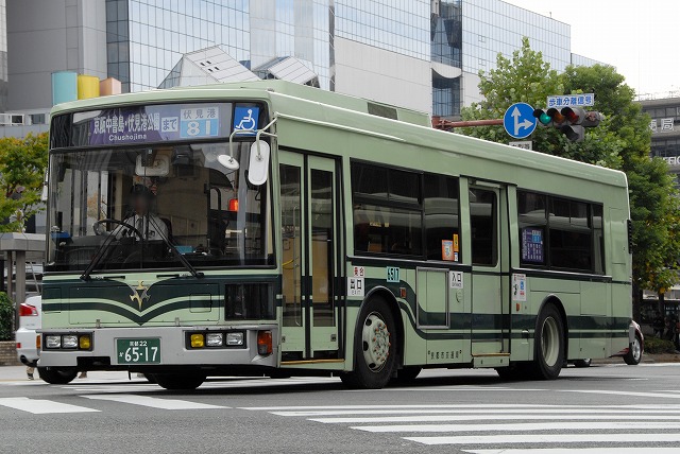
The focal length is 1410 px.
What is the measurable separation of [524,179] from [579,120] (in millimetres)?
6255

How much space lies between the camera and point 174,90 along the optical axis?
14.7 meters

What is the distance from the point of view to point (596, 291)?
21.7 metres

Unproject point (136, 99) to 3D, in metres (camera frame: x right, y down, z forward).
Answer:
(-2.11, -1.33, 14.60)

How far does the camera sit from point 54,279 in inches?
580

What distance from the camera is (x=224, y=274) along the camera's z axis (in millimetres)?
13969

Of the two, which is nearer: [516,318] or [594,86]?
[516,318]

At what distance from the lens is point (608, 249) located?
22094mm

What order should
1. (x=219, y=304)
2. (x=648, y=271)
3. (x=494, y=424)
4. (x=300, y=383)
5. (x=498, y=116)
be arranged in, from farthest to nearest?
(x=648, y=271)
(x=498, y=116)
(x=300, y=383)
(x=219, y=304)
(x=494, y=424)

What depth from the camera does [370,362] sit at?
51.3ft

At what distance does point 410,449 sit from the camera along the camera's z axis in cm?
873

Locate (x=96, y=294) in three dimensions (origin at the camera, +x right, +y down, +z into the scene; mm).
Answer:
(-2507, 694, 14453)

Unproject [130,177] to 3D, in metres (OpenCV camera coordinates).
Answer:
(-2.15, -0.51, 14.38)

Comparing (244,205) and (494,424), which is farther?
(244,205)

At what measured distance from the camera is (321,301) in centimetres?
1488

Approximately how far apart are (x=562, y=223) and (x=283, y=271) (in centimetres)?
754

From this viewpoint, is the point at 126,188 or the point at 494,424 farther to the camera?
the point at 126,188

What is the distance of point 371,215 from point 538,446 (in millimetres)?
7062

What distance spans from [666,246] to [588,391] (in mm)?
42916

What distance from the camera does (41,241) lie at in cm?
3422

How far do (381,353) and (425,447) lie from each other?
23.0 feet

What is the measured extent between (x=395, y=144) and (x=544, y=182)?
444 centimetres

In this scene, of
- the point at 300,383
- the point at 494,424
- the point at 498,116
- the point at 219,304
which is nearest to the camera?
the point at 494,424
